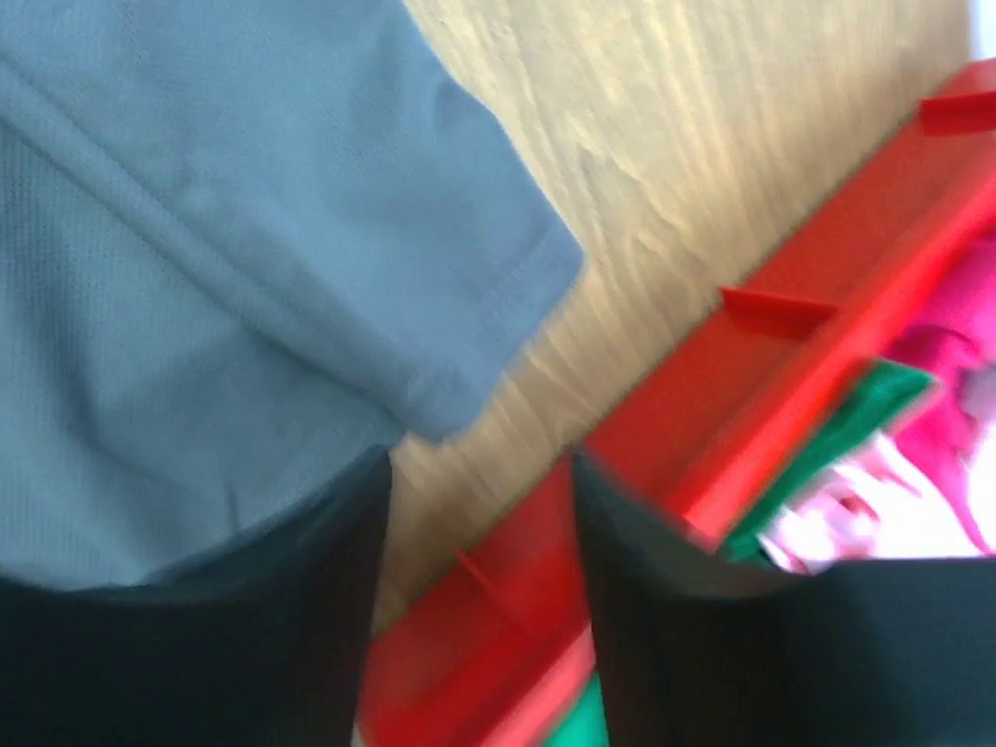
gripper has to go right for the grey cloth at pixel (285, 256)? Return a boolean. False
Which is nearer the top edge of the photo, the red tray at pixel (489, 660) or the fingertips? The fingertips are nearer the top of the photo than the red tray at pixel (489, 660).
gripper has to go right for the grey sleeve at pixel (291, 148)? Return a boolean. False
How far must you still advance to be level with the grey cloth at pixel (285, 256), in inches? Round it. Around 2in to go.
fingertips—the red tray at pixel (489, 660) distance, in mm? It's 66mm.
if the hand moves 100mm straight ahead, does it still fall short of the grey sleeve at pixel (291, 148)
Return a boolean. False
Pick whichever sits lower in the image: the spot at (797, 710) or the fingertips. The spot at (797, 710) is lower in the image.
